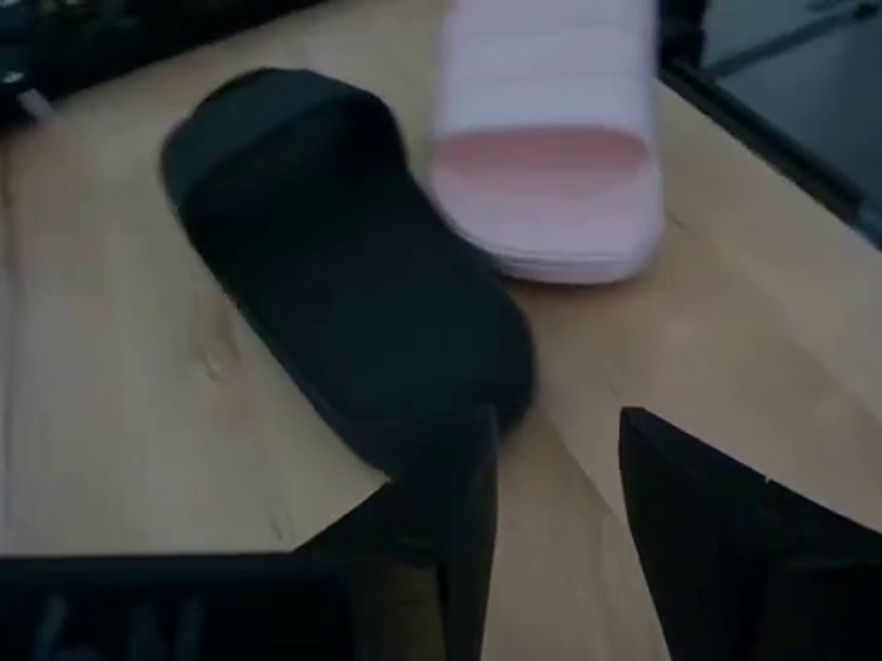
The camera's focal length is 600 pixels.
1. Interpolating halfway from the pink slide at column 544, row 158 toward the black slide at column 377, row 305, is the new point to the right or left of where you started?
left
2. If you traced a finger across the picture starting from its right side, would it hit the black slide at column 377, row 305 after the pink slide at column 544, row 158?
yes
